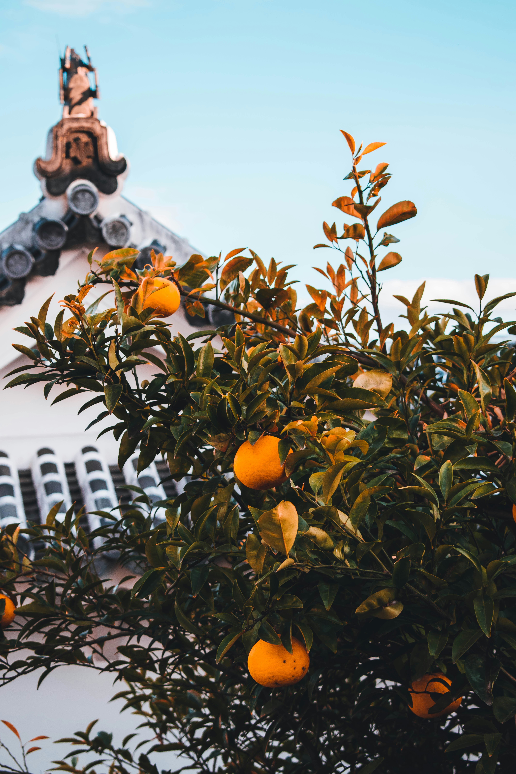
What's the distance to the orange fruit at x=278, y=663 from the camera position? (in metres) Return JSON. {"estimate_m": 1.34}
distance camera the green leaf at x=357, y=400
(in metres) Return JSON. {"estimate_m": 1.36}
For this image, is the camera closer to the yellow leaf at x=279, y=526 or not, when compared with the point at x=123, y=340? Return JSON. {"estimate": true}
